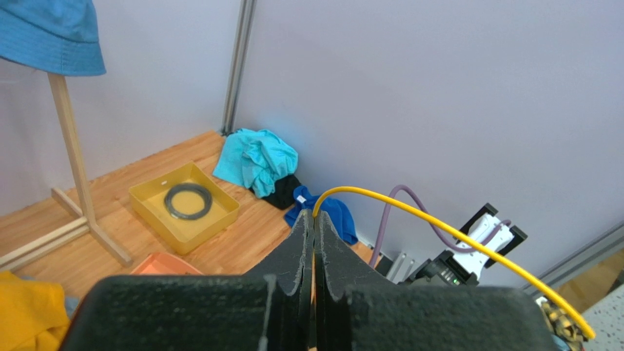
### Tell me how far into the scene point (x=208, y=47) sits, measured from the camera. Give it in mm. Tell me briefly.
Looks like 864 mm.

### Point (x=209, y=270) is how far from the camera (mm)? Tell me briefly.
Somewhere near 732 mm.

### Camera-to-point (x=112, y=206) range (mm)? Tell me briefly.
About 769 mm from the camera.

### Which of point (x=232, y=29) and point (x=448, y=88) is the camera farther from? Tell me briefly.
Point (x=232, y=29) is the more distant one.

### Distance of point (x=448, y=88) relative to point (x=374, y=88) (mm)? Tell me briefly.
My estimate is 175 mm.

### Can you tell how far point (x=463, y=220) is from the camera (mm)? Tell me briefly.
801 mm.

